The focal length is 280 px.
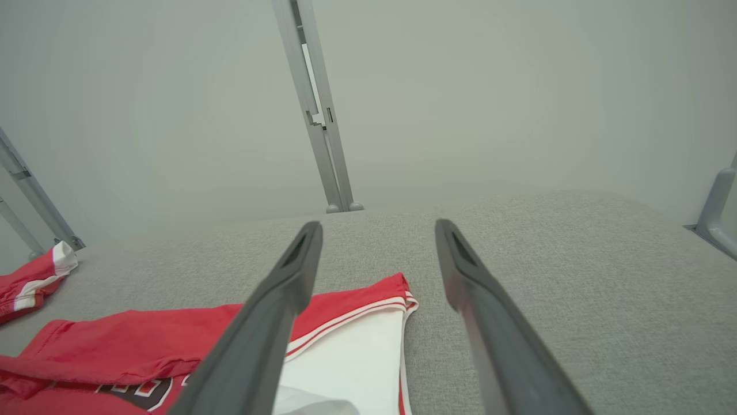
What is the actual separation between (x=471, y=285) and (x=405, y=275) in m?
0.24

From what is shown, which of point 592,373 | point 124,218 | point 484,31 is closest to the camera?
point 592,373

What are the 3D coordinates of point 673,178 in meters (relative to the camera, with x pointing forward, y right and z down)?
(0.681, 0.767, -0.069)

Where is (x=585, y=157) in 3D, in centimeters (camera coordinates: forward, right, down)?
(68.3, 53.1, -11.9)

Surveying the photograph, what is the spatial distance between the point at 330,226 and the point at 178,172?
638 mm

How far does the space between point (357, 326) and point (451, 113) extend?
57.1 cm

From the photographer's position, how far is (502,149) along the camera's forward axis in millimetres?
695

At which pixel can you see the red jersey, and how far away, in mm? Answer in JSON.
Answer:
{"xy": [143, 345], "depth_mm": 270}

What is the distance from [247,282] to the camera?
34.7cm

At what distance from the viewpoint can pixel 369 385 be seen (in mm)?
197

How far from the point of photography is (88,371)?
25.6 centimetres

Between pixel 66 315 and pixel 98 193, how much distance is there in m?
0.74

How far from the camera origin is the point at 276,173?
2.601 feet

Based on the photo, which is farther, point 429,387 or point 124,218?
point 124,218

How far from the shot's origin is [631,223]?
0.35 metres

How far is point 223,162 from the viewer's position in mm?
792

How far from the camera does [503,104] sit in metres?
0.65

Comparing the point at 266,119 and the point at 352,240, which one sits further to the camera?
the point at 266,119
